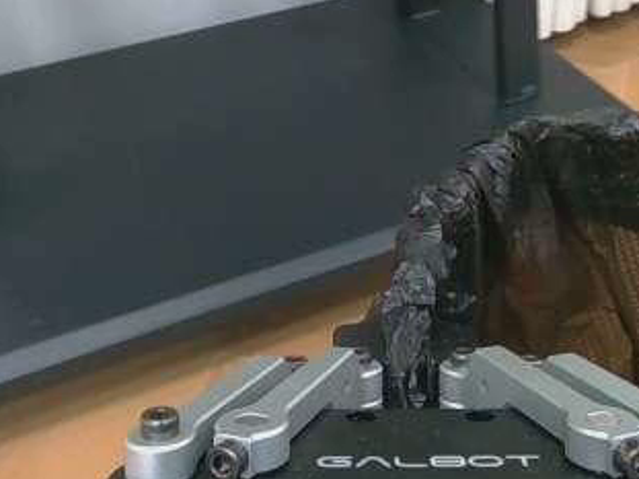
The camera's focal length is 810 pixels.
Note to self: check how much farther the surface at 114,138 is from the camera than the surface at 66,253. Roughly 11.6 centimetres farther from the camera.
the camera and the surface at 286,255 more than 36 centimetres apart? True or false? True.
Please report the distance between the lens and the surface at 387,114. I'd estimate 77.9 centimetres.
